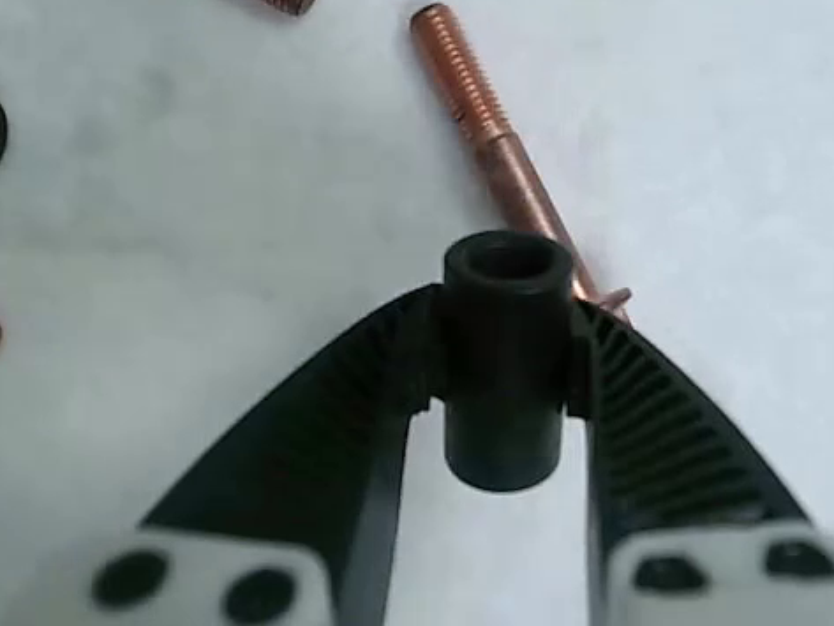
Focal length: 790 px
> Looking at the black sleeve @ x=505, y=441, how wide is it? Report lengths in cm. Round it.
Around 2 centimeters, I'd say.
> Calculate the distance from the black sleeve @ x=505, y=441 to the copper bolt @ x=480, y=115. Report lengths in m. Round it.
Around 0.06 meters, point to point.
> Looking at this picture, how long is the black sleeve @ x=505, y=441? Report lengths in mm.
Around 42 millimeters, longest side.
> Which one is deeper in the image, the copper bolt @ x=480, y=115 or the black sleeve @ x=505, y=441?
The copper bolt is the more distant one.
